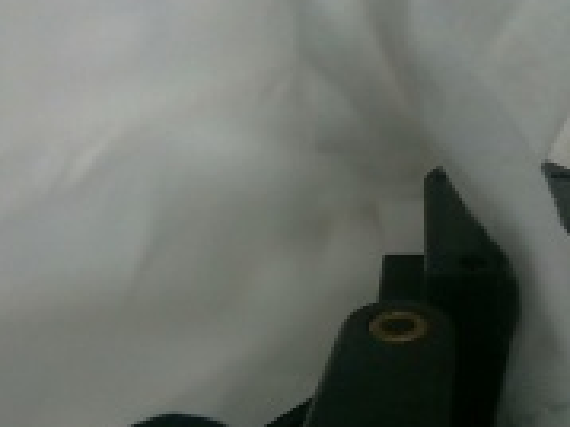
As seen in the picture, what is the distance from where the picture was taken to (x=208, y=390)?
126 millimetres

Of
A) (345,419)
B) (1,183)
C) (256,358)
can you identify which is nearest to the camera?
(345,419)

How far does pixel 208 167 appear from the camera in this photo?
0.153m

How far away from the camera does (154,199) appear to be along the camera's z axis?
15.3cm

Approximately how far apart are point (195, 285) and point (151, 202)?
0.026m

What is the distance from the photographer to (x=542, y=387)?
0.071 m

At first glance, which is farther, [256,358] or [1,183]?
[1,183]

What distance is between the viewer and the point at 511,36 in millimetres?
155

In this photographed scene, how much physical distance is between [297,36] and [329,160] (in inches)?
1.39

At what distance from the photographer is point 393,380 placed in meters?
0.067

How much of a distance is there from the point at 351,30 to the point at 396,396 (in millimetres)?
117

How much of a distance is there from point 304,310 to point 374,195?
0.030 m

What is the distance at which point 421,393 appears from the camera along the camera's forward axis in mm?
65

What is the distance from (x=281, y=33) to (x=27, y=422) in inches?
3.91

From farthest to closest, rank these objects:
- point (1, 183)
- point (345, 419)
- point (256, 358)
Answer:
point (1, 183) > point (256, 358) > point (345, 419)

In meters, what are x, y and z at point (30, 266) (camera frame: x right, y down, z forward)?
(-0.051, 0.011, 0.156)

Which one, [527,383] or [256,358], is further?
[256,358]

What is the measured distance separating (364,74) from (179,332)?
0.071 metres

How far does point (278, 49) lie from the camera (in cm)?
17.1

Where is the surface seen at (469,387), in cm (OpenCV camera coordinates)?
(2.2, 2.1, 8.1)

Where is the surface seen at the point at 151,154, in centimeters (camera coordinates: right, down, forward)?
(-2.8, -1.3, 16.2)

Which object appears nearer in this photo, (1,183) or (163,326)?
(163,326)

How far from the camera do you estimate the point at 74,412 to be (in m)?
0.140
